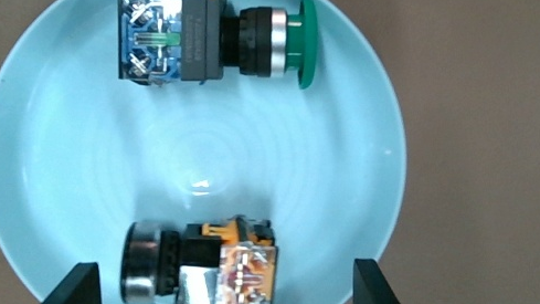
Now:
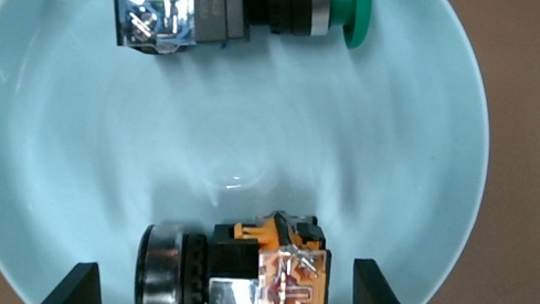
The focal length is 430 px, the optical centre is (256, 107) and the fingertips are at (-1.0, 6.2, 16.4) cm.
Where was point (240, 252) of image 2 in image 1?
[206, 246]
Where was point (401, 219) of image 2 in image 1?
[339, 223]
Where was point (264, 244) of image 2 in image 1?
[226, 240]
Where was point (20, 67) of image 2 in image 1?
[32, 89]
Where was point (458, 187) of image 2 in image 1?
[384, 198]
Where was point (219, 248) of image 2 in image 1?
[189, 242]
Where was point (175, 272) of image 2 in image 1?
[153, 261]
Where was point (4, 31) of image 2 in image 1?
[24, 59]
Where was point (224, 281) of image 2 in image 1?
[192, 269]
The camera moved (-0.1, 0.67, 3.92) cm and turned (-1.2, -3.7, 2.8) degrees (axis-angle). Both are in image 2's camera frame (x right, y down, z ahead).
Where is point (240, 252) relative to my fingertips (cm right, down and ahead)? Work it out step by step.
Match in image 1: (206, 246)
Lens distortion: small
Corrected for the turn = (206, 246) rotated by (1.2, 3.7, -2.8) degrees = (241, 237)
Disparity in y = 237 - 252 = -15 px
Pixels from centre = 237 - 107 = 130 px
Depth = (focal length × move down - pixels from centre × move ahead) / disparity = (430 × 0.67 - 130 × 3.92) / (-15) = (288.1 - 509.6) / (-15) = -221.5 / (-15) = 14.8 cm
Right of the camera = (x - centre x) × depth / focal length = (240 - 256) × 14.8 / 430 = -0.6 cm
Down from the camera = (y - centre y) × depth / focal length = (252 - 107) × 14.8 / 430 = 5.0 cm
Offset = (right, down, depth) - fingertips = (-0.6, 5.0, 14.8) - (-1.0, 6.2, 16.4) = (0.4, -1.2, -1.6) cm
Would closing now pinch that exact spot? maybe
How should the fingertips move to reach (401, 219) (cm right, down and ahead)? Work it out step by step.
Match in image 1: (339, 223)
Lens distortion: small
Corrected for the turn = (339, 223) rotated by (1.2, 3.7, -2.8) degrees = (373, 210)
Disparity in x = 373 - 401 = -28 px
Pixels from centre = 373 - 256 = 117 px
Depth = (focal length × move right - pixels from centre × move ahead) / disparity = (430 × (-0.1) - 117 × 3.92) / (-28) = (-43 - 458.64) / (-28) = -501.64 / (-28) = 17.9 cm
Right of the camera = (x - centre x) × depth / focal length = (401 - 256) × 17.9 / 430 = 6.0 cm
Down from the camera = (y - centre y) × depth / focal length = (219 - 107) × 17.9 / 430 = 4.7 cm
Offset = (right, down, depth) - fingertips = (6.0, 4.7, 17.9) - (-1.0, 6.2, 16.4) = (7.0, -1.5, 1.5) cm
Would closing now pinch that exact spot? no
